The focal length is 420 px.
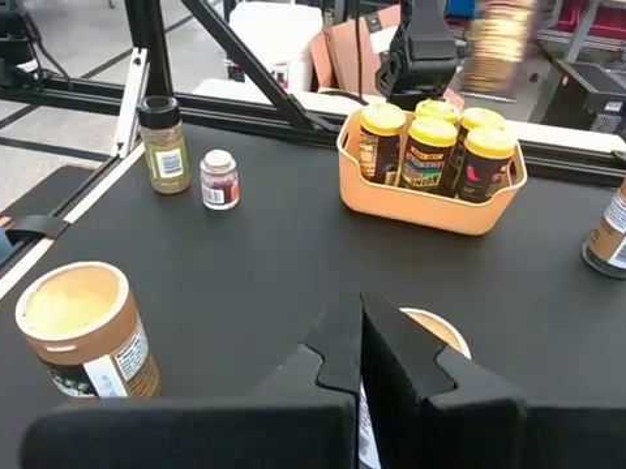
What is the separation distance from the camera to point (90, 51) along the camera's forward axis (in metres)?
3.141

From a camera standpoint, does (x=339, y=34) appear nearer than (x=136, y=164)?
No

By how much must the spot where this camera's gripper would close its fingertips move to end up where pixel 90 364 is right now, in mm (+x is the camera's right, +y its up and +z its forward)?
(-137, -54, 128)

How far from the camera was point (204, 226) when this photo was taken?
0.466 metres

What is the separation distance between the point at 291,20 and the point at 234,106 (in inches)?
63.43

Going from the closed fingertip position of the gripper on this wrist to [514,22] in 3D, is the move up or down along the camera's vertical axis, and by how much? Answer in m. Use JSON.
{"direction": "up", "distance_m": 0.192}

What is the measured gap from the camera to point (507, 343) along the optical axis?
37.1 cm

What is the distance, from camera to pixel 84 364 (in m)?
0.235

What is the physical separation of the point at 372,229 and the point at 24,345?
0.344 metres

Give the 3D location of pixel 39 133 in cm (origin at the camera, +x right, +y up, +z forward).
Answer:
(-145.1, 53.7, 225.1)

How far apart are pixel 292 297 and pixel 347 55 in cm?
199.9

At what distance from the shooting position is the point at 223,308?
0.381m

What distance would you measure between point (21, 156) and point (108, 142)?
39.8 cm

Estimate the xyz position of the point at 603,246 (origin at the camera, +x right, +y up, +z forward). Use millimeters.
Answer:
(305, -13, 435)

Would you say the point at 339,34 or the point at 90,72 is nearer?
the point at 339,34

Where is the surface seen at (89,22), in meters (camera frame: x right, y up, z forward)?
(-1.932, 1.831, 3.659)

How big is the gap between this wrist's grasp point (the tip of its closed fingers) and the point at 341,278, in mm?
312

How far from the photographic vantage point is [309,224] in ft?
1.569

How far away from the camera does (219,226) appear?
1.535 feet

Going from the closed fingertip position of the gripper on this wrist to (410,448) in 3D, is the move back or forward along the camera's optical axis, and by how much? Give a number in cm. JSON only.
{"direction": "back", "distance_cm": 4.4}

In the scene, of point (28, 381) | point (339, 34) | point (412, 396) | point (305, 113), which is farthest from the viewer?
point (339, 34)

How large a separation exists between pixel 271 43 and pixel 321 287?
1.926m

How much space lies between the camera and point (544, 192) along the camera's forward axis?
562 millimetres

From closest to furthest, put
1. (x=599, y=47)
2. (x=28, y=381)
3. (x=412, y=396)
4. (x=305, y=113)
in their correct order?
(x=412, y=396)
(x=28, y=381)
(x=305, y=113)
(x=599, y=47)

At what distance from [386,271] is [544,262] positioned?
180 mm

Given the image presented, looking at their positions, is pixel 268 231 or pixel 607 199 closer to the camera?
pixel 268 231

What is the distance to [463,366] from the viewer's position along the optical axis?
0.067m
